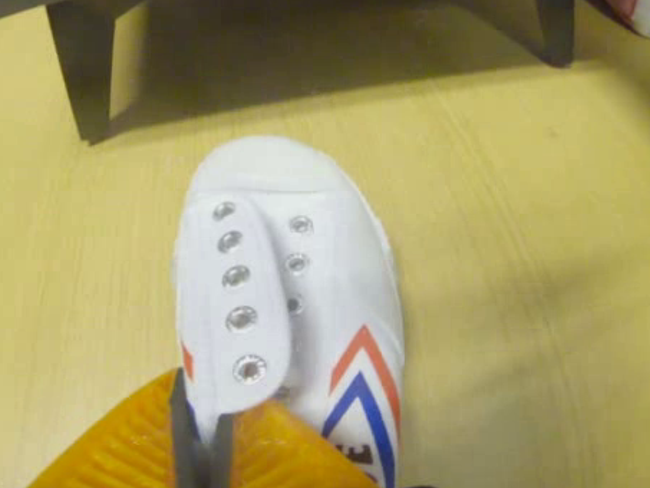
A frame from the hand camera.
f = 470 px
measured depth of point <92, 441> = 0.099 metres.
point <556, 161> depth (from camera) = 0.237 metres.
point <347, 19> observed depth = 0.313 metres.
depth to point <353, 425> = 0.133 metres.
